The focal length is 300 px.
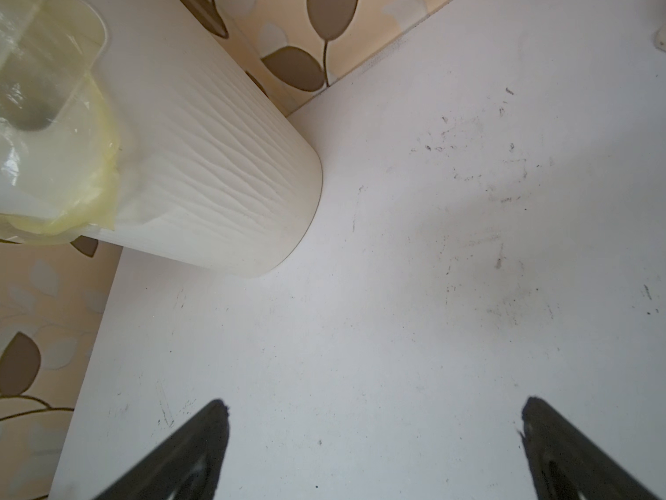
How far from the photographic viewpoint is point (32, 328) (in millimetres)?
702

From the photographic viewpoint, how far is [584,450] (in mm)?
64

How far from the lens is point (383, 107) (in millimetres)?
407

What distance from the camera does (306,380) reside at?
13.06 inches

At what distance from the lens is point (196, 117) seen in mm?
282

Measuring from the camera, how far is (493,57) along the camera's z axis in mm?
323

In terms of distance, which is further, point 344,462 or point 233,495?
point 233,495

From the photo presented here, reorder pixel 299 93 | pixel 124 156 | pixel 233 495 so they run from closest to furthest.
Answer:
pixel 124 156
pixel 233 495
pixel 299 93

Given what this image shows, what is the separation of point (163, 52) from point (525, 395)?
380 millimetres

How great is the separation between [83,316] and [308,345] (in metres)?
0.69

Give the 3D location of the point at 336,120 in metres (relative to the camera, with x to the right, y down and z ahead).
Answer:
(0.009, -0.188, 0.463)

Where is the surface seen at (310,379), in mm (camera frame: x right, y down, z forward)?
(-22, 131, 329)

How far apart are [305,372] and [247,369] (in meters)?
0.10

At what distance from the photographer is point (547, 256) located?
223 millimetres

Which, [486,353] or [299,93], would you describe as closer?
[486,353]

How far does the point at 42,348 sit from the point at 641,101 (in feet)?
3.38

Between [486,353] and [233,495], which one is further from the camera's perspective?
[233,495]

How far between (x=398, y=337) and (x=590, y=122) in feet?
0.83

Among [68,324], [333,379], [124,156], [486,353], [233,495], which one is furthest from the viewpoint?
[68,324]

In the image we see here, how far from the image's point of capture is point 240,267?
1.322ft

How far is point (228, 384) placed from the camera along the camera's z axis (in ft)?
1.33

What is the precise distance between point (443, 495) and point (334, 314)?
18.1 cm

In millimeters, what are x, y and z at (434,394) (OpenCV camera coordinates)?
(88, 115, 244)
